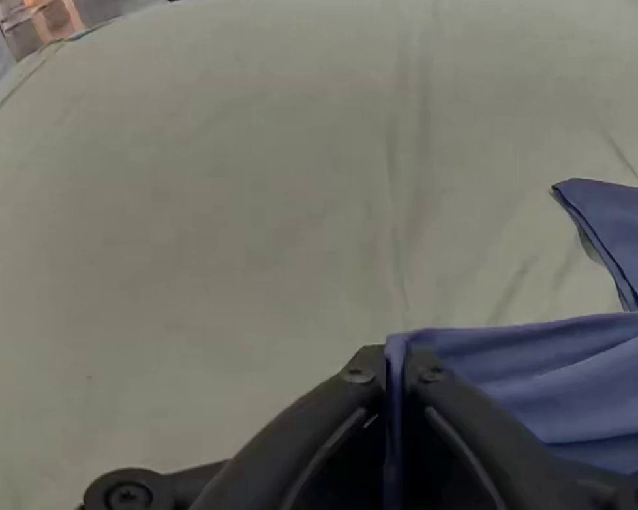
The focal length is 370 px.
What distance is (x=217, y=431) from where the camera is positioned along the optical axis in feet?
0.63

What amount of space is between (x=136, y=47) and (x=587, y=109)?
64.6 cm

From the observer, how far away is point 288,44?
41.1 centimetres

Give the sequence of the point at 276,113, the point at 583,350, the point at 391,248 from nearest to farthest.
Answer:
the point at 583,350, the point at 391,248, the point at 276,113

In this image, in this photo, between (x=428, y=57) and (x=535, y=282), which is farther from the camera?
(x=428, y=57)

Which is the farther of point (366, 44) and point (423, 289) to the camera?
point (366, 44)

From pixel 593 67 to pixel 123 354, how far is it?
1.755 ft

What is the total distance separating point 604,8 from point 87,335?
32.52 inches

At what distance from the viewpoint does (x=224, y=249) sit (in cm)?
25.6

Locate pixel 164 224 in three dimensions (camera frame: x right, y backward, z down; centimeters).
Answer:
(-12.2, -27.9, -2.0)

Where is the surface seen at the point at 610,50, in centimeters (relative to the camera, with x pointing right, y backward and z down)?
(37.7, -32.5, -25.8)

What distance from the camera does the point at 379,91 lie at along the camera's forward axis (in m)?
0.33

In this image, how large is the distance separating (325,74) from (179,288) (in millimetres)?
259

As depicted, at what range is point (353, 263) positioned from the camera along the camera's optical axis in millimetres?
233

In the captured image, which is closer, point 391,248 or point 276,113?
point 391,248

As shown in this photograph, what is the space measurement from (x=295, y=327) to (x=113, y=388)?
0.13m

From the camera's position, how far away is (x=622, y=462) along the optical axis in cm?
11.4

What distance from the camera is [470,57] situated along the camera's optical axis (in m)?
0.34

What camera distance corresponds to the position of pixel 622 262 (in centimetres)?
18.4

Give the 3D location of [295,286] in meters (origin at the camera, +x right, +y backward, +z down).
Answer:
(-0.015, -0.232, 0.020)

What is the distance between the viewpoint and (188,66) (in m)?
0.42

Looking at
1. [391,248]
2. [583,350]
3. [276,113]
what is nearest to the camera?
[583,350]

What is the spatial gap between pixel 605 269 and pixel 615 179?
0.09 metres
